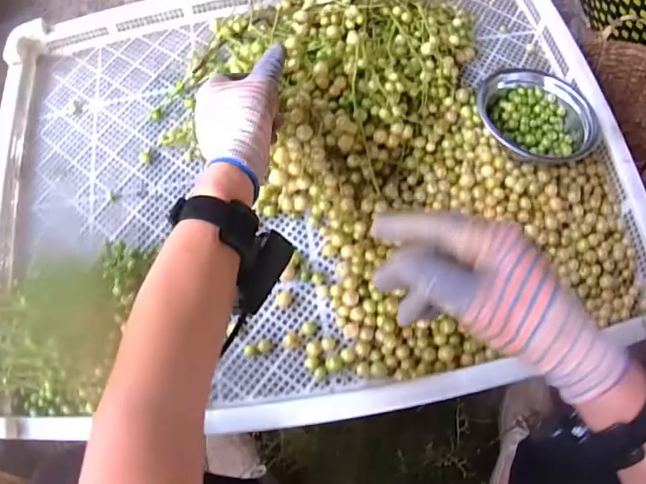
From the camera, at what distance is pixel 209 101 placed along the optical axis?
0.44 meters

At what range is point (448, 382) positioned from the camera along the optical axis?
48.5 centimetres

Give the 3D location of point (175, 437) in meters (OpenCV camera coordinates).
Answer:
(-0.075, 0.105, 0.249)

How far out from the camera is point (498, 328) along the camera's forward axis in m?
0.27

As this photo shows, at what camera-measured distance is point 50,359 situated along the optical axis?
1.520 ft

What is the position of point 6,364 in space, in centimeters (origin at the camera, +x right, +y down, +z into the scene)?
(-33.6, 14.2, 46.7)

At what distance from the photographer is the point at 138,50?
679 mm

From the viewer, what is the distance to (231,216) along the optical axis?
35.9 centimetres

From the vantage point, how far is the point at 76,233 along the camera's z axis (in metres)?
0.58

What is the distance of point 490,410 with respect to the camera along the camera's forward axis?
744mm

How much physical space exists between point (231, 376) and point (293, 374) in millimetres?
65

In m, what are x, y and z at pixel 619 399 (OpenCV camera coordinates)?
(0.182, 0.098, 0.263)

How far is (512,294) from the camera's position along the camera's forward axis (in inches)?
10.69
